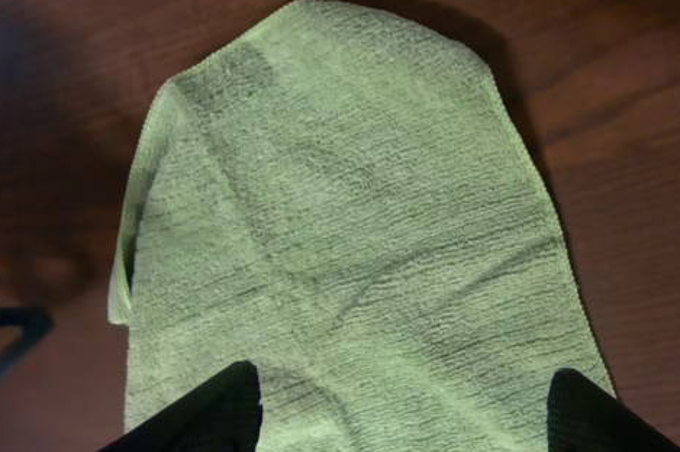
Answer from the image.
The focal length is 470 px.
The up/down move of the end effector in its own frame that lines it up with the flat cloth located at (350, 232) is 3.1 centimetres down.
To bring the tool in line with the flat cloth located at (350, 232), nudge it left.
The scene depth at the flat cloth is 24.3 centimetres.
